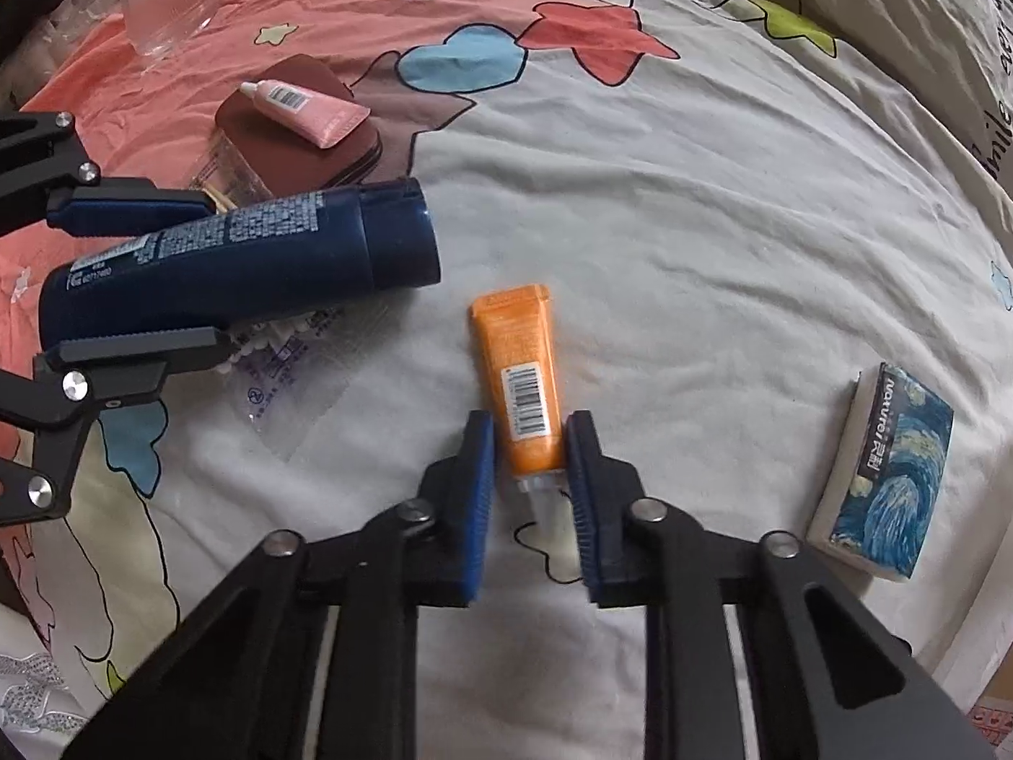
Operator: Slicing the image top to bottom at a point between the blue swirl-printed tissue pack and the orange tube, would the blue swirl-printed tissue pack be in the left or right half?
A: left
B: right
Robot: B
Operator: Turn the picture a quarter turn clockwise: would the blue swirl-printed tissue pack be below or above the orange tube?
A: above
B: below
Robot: B
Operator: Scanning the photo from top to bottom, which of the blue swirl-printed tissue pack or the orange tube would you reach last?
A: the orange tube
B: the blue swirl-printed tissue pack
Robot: B
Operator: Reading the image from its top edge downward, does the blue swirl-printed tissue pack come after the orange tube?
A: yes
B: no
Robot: A
